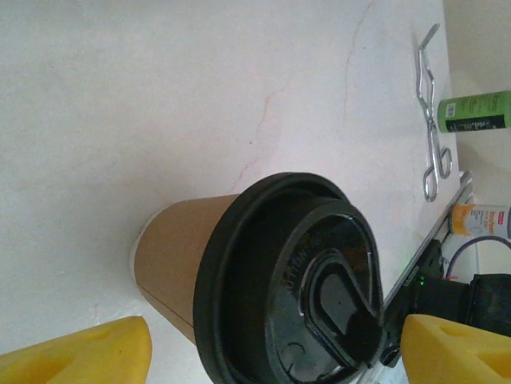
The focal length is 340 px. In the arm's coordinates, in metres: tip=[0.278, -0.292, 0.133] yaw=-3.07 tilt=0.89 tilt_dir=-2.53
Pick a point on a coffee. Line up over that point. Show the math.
Coffee: pixel (287, 285)
Where the gripper would land: (251, 324)
Gap right in the image ≈ 0.014 m
Gap up in the image ≈ 0.010 m
Image right, in the arm's axes = (cos(yaw), sin(yaw)) = (cos(-3.07), sin(-3.07)) = (-0.997, -0.072)
Image up, in the arm's axes = (-sin(yaw), cos(yaw)) = (0.072, -0.997)
Move = gap right * image right + gap up * image up = 0.014 * (-0.997, -0.072) + 0.010 * (0.072, -0.997) = (-0.013, -0.011) m
Goal = tip + move = (0.278, -0.292) + (-0.013, -0.011) = (0.265, -0.303) m
Distance to move = sqrt((-0.013)^2 + (-0.011)^2) = 0.017 m
Lined up before the move (within 0.02 m)? 0.017 < 0.02, so yes
